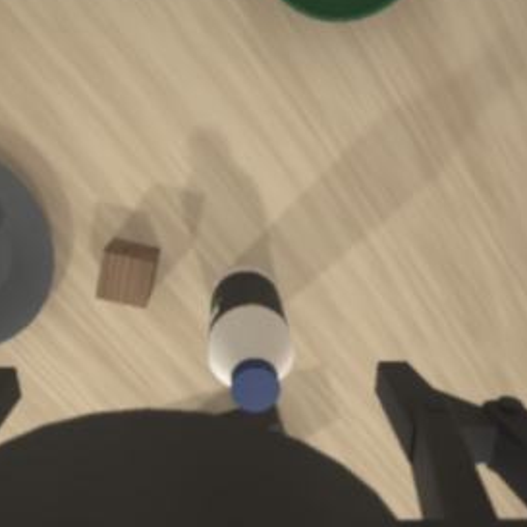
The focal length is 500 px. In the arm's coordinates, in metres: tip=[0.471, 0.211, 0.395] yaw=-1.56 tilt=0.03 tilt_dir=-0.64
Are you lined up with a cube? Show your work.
Cube: at (128, 273)
Where the gripper would land: (214, 188)
Offset right in the picture: about -0.069 m
Offset up in the picture: about -0.058 m
Picture right, in the arm's axes = (cos(yaw), sin(yaw)) = (cos(-1.56), sin(-1.56)) = (0.011, -1.000)
Picture up, in the arm's axes = (-sin(yaw), cos(yaw)) = (1.000, 0.011)
Move = offset right * picture right + offset up * picture up = -0.069 * (0.011, -1.000) + (-0.058) * (1.000, 0.011) = (-0.059, 0.068) m
New position = tip + move = (0.471, 0.211) + (-0.059, 0.068) = (0.412, 0.279) m
Length of the move = sqrt((-0.059)^2 + 0.068^2) = 0.090 m
Lined up (within 0.02 m)? 0.090 >= 0.02, so no
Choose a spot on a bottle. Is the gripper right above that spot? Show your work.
Bottle: at (249, 336)
Where the gripper would land: (214, 188)
Offset right in the picture: about 0.022 m
Offset up in the picture: about -0.076 m
Picture right, in the arm's axes = (cos(yaw), sin(yaw)) = (cos(-1.56), sin(-1.56)) = (0.011, -1.000)
Picture up, in the arm's axes = (-sin(yaw), cos(yaw)) = (1.000, 0.011)
Move = offset right * picture right + offset up * picture up = 0.022 * (0.011, -1.000) + (-0.076) * (1.000, 0.011) = (-0.076, -0.023) m
New position = tip + move = (0.471, 0.211) + (-0.076, -0.023) = (0.395, 0.188) m
Length of the move = sqrt((-0.076)^2 + (-0.023)^2) = 0.079 m
Lined up (within 0.02 m)? 0.079 >= 0.02, so no
